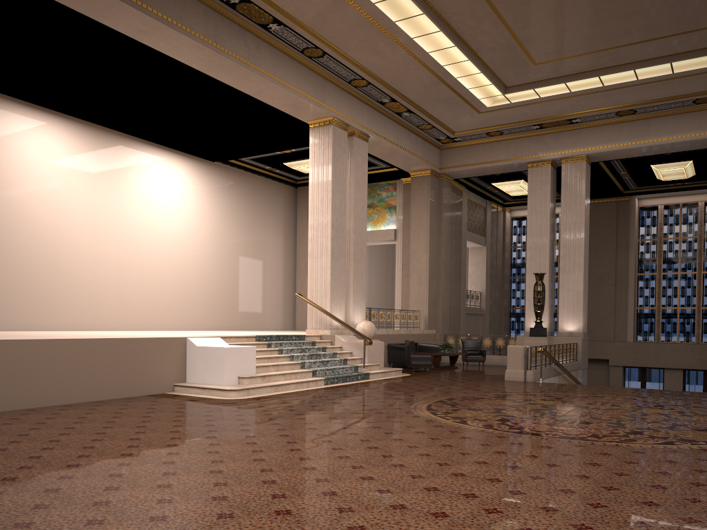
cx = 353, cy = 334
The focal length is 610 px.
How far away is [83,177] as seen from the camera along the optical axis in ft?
51.0

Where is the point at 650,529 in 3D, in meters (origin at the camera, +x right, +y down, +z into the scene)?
(1.83, 1.20, 3.75)

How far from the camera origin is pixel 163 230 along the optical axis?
17.8m

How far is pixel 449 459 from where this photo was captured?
5646 mm

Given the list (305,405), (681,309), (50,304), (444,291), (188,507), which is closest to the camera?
(188,507)

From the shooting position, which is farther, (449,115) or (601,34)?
(449,115)

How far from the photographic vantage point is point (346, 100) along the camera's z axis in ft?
50.5

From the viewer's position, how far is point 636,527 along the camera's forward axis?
378cm

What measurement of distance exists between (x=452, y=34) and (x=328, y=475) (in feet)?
36.5

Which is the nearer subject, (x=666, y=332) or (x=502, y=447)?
(x=502, y=447)

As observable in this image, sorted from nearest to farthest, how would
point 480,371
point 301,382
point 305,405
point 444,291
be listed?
point 305,405 → point 301,382 → point 480,371 → point 444,291

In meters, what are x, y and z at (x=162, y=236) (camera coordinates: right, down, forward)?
(-5.57, -2.87, 17.74)

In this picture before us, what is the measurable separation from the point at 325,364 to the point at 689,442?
7.91 metres

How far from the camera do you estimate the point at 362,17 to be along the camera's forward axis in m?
12.0

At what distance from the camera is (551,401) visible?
1014 cm

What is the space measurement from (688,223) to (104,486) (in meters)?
24.2

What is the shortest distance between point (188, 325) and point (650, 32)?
14107mm

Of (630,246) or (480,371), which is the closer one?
(480,371)

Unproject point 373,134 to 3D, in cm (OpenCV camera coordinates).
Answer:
(56, -545, 1659)

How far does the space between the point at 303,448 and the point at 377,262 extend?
22952 millimetres

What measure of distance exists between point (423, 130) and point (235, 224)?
681 cm

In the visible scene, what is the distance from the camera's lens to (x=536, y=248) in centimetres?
1885

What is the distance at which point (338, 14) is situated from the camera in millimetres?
11937
